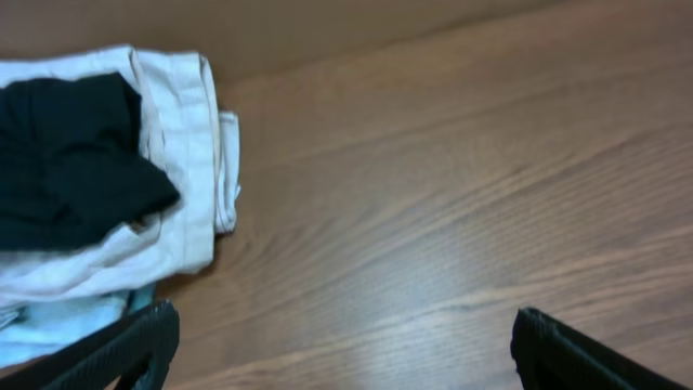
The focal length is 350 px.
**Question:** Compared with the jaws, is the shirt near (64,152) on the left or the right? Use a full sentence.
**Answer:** The shirt near (64,152) lies to the gripper's left.

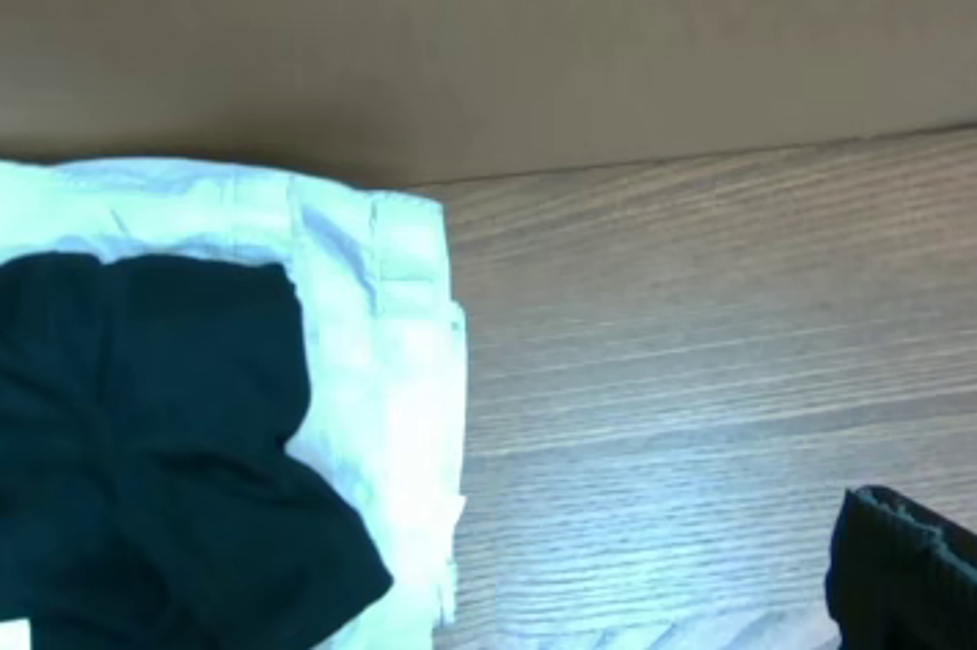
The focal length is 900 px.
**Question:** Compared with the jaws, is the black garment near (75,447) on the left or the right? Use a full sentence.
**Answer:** The black garment near (75,447) lies to the gripper's left.

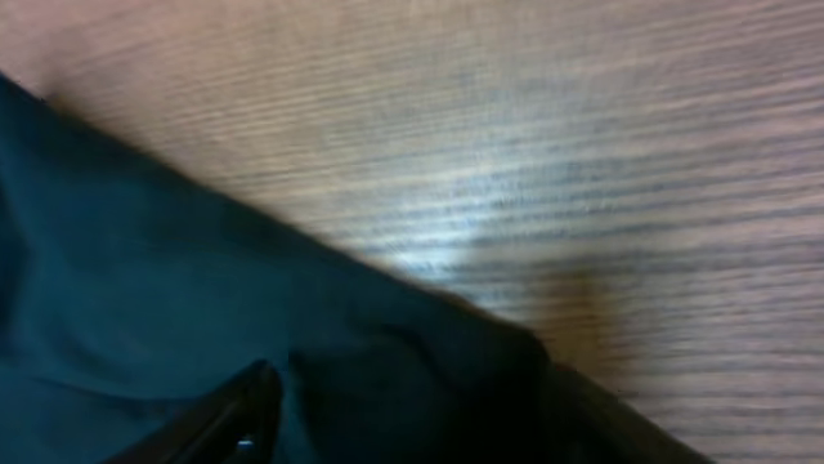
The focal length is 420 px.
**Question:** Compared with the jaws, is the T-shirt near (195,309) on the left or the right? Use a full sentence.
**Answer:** The T-shirt near (195,309) lies to the gripper's left.

